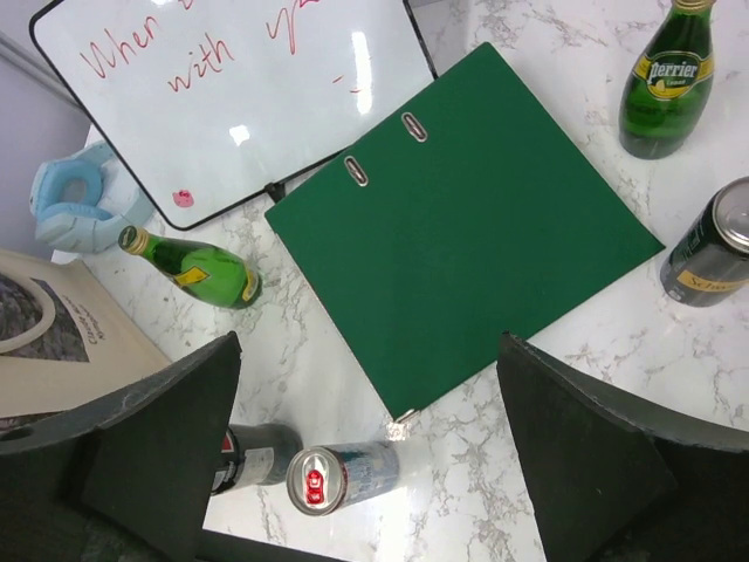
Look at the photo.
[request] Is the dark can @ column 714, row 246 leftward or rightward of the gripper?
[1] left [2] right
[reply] 2
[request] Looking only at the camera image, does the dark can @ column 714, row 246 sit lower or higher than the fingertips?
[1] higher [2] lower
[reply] 1
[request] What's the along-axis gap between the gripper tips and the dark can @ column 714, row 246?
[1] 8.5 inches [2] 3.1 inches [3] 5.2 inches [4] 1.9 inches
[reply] 3
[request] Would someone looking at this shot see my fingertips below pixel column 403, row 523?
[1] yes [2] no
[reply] 2
